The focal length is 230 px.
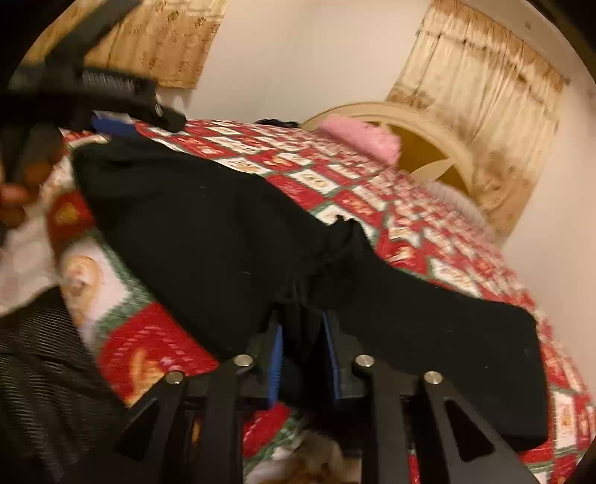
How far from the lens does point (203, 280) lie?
4.59 inches

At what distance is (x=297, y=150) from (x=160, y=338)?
53.5 centimetres

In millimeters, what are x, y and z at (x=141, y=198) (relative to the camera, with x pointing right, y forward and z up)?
(-126, 146, 46)

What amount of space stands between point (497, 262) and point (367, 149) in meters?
1.011

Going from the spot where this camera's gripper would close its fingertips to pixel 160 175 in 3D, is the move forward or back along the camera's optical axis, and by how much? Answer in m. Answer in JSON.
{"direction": "forward", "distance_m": 0.050}

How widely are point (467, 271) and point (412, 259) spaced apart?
0.147 m

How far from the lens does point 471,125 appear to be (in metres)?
1.202

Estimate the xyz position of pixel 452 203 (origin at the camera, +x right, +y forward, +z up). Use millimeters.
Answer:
(974, 1220, 338)

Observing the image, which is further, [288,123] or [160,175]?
[288,123]

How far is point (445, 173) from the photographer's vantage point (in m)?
1.415

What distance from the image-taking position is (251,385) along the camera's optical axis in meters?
0.063

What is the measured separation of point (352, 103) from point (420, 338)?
1950mm

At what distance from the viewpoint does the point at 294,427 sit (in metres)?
0.079

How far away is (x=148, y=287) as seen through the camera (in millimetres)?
103

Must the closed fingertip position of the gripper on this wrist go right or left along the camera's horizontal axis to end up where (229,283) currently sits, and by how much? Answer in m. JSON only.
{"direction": "left", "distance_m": 0.040}

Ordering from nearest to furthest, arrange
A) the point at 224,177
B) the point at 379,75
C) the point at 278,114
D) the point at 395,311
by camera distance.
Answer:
the point at 395,311
the point at 224,177
the point at 379,75
the point at 278,114

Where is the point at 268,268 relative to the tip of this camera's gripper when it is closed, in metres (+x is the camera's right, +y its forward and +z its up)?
(-0.021, 0.008, 0.029)

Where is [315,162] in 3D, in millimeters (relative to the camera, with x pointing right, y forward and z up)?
(32, 479, 209)

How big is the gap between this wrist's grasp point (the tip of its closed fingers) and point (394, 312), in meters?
0.061

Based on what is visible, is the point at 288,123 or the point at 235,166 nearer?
the point at 235,166

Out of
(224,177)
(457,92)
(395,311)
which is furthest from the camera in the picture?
(457,92)

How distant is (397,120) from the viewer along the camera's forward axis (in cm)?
143.0

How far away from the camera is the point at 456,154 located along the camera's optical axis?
1.316 m

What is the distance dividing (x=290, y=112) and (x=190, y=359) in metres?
2.178

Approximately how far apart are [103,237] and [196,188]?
9.4cm

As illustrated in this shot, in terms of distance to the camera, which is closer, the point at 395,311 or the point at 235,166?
the point at 395,311

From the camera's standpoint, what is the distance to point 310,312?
105 mm
